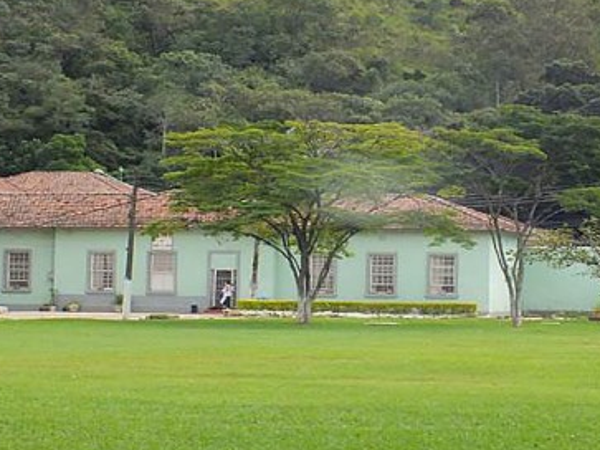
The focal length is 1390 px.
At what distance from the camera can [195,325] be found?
111 feet

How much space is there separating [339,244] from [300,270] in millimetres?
3086

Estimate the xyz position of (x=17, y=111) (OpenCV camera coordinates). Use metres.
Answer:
(-12.88, -5.19, 65.04)

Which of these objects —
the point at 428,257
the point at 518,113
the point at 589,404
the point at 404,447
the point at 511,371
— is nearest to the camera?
the point at 404,447

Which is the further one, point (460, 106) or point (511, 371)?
point (460, 106)

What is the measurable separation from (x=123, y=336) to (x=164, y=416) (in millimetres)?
15853

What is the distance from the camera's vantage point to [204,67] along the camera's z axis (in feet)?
231

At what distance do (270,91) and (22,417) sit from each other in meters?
50.4

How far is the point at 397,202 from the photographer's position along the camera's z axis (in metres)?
39.5

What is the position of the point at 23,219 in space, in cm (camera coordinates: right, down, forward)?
(-915, -20, 4731)

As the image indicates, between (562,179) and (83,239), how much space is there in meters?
16.7

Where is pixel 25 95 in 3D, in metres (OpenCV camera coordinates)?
(-12.68, -6.03, 65.90)

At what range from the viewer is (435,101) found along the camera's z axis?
2471 inches

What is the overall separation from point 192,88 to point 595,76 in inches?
814

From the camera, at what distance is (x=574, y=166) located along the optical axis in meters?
37.6

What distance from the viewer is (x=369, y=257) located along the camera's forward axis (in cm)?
4495

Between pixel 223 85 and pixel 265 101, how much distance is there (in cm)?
623

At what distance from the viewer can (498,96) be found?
6947 centimetres

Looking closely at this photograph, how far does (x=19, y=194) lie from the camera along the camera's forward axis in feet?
163

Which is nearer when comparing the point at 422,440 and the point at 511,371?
the point at 422,440

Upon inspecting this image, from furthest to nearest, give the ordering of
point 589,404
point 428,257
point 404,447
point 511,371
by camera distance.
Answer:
point 428,257, point 511,371, point 589,404, point 404,447

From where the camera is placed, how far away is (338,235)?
36.1 meters

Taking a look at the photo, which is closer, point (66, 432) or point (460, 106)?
point (66, 432)
